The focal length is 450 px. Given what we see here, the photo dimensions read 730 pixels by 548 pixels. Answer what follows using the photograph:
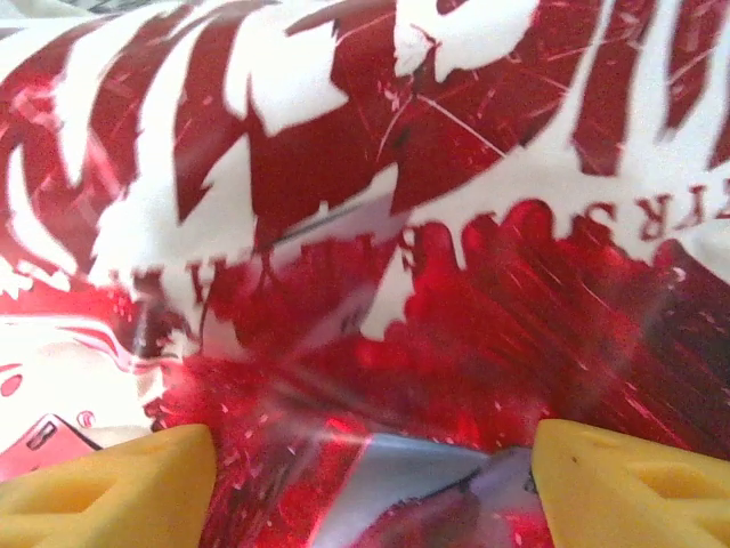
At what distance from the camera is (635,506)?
0.198 feet

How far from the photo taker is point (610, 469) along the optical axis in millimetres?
69

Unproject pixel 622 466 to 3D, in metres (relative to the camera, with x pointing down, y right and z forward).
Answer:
(0.030, 0.040, 0.070)

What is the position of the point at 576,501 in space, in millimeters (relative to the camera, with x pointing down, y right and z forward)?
(40, 36, 76)

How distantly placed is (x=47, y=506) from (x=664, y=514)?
8.8 cm

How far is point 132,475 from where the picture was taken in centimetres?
6.9

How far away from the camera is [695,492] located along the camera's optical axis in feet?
0.226

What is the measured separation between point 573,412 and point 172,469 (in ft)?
0.251

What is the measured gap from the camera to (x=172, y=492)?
7.6cm

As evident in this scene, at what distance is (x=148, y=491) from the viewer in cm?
6.8

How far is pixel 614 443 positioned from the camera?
7.8 cm

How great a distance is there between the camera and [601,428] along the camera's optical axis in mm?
88

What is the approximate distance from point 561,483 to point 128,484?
0.074m
